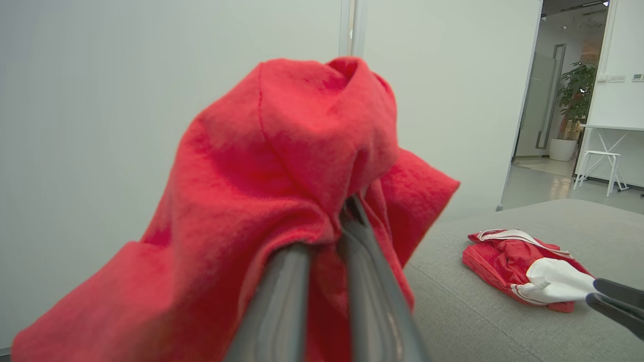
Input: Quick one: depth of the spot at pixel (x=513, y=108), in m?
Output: 1.210 metres
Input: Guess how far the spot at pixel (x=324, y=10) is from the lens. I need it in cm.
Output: 74.2 centimetres
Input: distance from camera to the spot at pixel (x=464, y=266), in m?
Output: 0.534 metres
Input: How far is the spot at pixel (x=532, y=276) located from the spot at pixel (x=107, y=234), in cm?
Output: 95.6 centimetres
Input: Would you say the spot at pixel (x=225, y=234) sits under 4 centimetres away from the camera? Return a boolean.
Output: false
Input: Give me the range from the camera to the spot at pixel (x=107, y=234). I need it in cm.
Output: 63.1 centimetres
